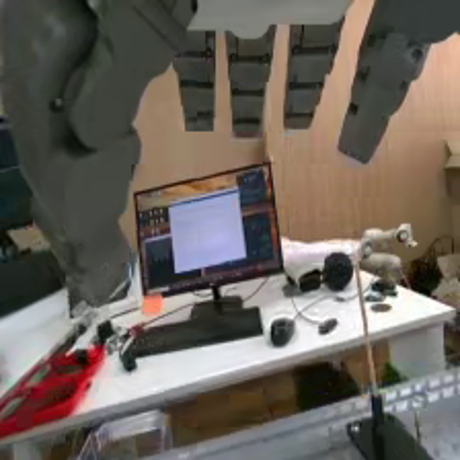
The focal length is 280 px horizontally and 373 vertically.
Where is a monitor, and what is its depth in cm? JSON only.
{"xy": [222, 228], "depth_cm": 105.8}
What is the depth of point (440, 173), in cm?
284.1
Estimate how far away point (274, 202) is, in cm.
105.2
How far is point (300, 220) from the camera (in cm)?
262.5
